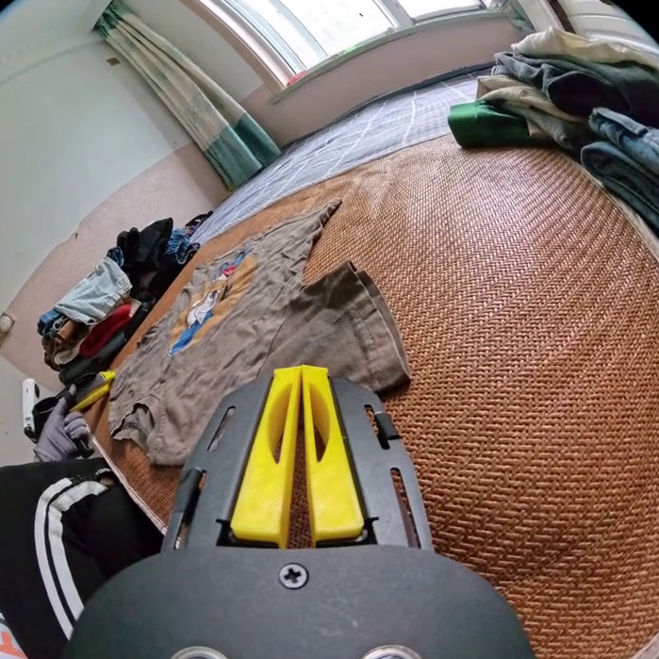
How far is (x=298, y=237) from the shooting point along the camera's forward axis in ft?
1.541

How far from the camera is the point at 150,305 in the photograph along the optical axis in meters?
0.868

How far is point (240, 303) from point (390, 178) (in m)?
0.367

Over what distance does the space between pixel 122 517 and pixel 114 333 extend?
2.284 ft

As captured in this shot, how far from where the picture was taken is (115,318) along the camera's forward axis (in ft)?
2.409

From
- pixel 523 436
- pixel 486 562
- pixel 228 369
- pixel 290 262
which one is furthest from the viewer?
pixel 290 262

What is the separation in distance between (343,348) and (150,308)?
3.080 ft

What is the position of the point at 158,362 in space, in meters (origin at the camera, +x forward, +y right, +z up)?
(0.454, -0.337, -0.054)

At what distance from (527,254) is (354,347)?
176mm

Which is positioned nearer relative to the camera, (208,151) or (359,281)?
(359,281)

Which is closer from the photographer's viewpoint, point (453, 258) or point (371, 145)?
point (453, 258)

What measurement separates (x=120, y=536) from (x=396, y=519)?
48.2 centimetres

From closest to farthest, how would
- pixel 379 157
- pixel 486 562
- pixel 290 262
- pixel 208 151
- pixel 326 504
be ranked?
pixel 326 504, pixel 486 562, pixel 290 262, pixel 379 157, pixel 208 151

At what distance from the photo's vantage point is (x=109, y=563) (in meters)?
0.206

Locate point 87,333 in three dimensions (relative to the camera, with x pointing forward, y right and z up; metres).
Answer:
(0.649, -0.792, 0.027)

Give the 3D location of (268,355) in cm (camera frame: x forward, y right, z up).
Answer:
(27.3, -6.5, -2.7)

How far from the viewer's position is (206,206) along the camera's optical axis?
2213 mm

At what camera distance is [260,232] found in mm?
651

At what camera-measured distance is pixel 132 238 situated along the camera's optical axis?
824 millimetres

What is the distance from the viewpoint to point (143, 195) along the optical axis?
1716 mm

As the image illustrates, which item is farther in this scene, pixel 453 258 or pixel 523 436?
pixel 453 258

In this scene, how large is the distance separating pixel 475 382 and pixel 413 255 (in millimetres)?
166

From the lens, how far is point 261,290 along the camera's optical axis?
395 mm
